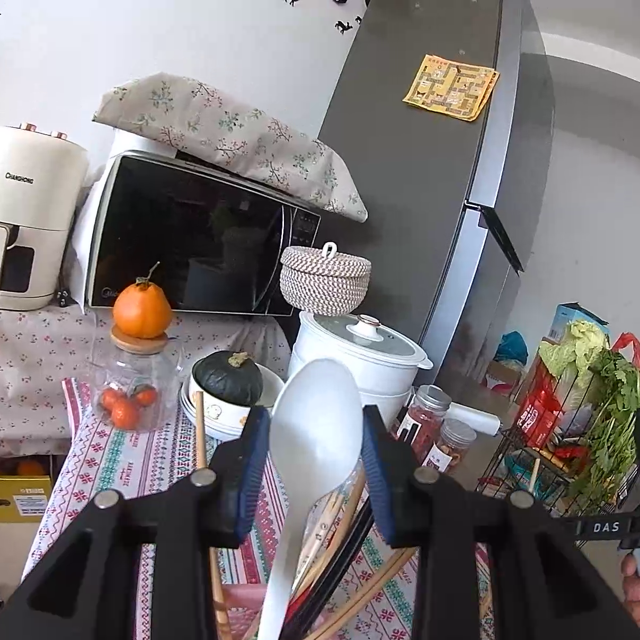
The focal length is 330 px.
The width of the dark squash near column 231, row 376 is 10.3 cm.
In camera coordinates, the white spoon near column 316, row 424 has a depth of 11.7 cm.
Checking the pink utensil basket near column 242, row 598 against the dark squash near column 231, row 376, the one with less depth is the pink utensil basket.
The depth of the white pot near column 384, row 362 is 46.9 cm.
